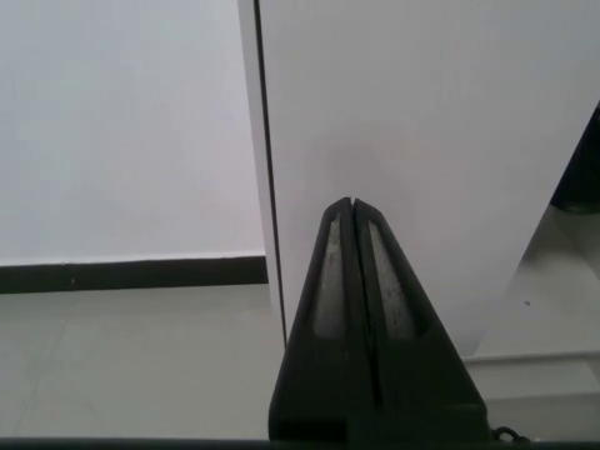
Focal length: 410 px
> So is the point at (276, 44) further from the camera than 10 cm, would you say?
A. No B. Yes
B
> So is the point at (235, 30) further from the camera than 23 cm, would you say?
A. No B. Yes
B
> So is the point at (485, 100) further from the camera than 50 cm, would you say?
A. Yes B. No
B
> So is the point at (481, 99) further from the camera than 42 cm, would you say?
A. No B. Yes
A
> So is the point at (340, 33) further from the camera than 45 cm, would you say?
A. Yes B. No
B
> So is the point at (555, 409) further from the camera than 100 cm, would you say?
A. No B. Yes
A
